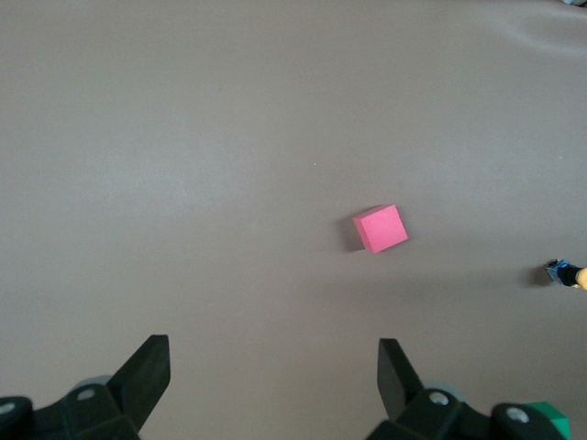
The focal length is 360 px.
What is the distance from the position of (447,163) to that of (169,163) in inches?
18.80

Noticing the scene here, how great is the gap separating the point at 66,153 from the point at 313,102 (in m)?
0.425

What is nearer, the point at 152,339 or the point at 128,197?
the point at 152,339

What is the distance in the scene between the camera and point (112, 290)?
0.610 m

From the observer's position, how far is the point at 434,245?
62.3cm

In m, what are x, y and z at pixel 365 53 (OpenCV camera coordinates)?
(0.117, -0.290, 0.601)

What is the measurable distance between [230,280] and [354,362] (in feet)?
0.866

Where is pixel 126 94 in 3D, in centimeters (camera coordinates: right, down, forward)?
(-28.5, -21.7, 59.2)

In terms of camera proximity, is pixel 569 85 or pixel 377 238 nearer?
pixel 377 238

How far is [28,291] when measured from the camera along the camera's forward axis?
605 millimetres

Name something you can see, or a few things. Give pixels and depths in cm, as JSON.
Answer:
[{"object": "pink cube", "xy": [381, 227], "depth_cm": 55.9}]

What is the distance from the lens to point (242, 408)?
0.629 m

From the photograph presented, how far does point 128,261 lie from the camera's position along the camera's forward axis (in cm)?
60.8

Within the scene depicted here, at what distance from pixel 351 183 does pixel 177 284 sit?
1.139ft

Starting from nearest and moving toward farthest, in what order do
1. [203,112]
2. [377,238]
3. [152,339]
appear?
[152,339] < [377,238] < [203,112]

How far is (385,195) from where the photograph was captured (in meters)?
0.616

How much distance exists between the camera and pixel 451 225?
622 mm

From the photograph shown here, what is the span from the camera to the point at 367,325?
0.627 meters
